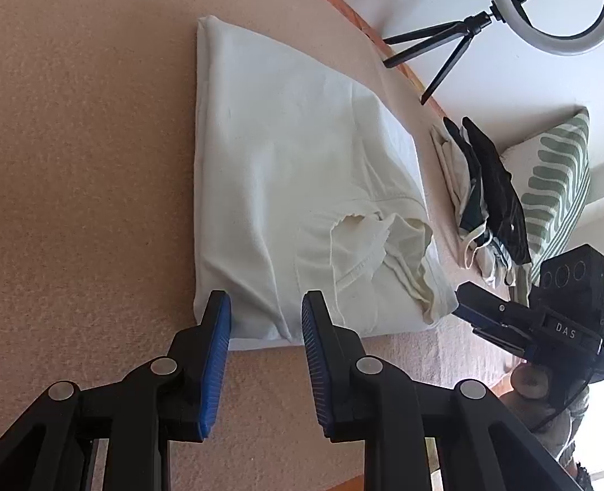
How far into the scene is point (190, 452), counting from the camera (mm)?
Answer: approx. 112 mm
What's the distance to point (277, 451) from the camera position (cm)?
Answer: approx. 14.0 cm
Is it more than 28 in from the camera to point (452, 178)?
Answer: no
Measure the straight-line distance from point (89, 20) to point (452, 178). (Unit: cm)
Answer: approx. 47.9 cm
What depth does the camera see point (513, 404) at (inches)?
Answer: approx. 9.8 in
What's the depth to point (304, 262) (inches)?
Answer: approx. 5.7 in
